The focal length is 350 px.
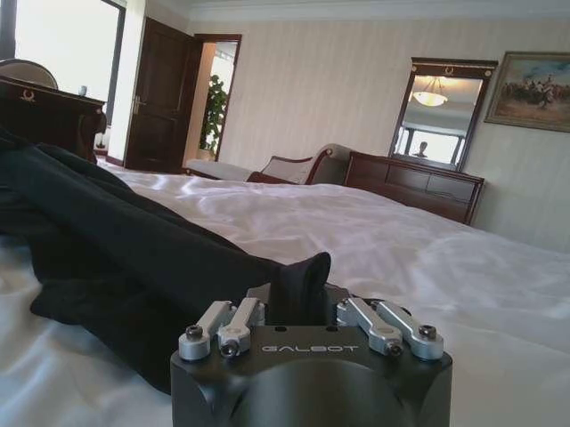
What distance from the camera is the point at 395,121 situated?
3.54 metres

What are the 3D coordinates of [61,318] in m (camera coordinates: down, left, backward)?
(0.069, 0.148, -0.234)

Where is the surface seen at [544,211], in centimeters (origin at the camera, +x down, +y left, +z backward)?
(-4.7, -220.7, -288.8)

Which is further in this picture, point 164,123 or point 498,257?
point 164,123

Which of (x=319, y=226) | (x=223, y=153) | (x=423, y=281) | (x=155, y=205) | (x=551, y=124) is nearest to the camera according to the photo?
(x=155, y=205)

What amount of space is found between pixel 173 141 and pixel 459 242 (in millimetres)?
5029

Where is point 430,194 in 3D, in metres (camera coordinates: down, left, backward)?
(-0.189, -1.261, -2.928)

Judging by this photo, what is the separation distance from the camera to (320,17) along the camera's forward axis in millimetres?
3966

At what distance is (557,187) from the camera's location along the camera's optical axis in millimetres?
2835

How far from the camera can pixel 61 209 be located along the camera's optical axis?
34.1 cm

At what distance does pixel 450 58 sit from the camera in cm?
322.9

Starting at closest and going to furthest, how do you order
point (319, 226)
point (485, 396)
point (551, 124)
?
point (485, 396) → point (319, 226) → point (551, 124)

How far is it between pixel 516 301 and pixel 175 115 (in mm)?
5285

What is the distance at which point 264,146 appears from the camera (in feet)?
14.68

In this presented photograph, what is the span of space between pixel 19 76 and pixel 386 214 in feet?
14.46

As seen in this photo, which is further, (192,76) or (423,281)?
(192,76)

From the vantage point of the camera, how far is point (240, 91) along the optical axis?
4655 millimetres

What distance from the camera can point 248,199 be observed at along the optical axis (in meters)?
0.74

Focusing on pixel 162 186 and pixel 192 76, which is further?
pixel 192 76

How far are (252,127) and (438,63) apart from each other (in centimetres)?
229.5

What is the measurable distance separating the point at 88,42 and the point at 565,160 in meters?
5.56

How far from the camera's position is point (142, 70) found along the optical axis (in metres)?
4.59

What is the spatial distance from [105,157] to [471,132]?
4644 millimetres
